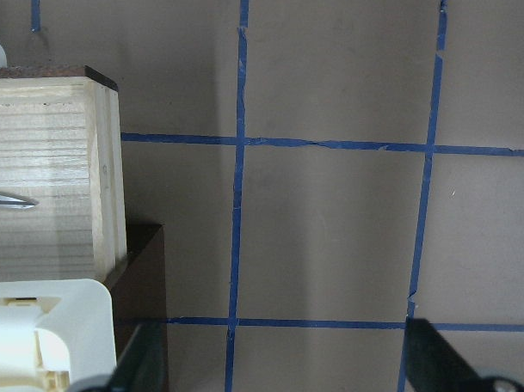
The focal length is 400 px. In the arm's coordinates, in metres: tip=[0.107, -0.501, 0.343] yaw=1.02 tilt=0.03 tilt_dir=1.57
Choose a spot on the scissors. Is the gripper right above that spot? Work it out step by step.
Scissors: at (6, 200)
Where the gripper would land: (254, 205)
Error right in the picture ≈ -0.239 m
Error up in the picture ≈ 0.027 m
Picture right, in the arm's axes = (cos(yaw), sin(yaw)) = (cos(1.02), sin(1.02)) = (0.523, 0.852)
Picture up, in the arm's axes = (-sin(yaw), cos(yaw)) = (-0.852, 0.523)
Move = error right * picture right + error up * picture up = -0.239 * (0.523, 0.852) + 0.027 * (-0.852, 0.523) = (-0.148, -0.190) m
Goal = tip + move = (0.107, -0.501) + (-0.148, -0.190) = (-0.041, -0.691) m
Distance to move = sqrt((-0.148)^2 + (-0.190)^2) = 0.241 m
Lined up (within 0.02 m)? 0.241 >= 0.02, so no
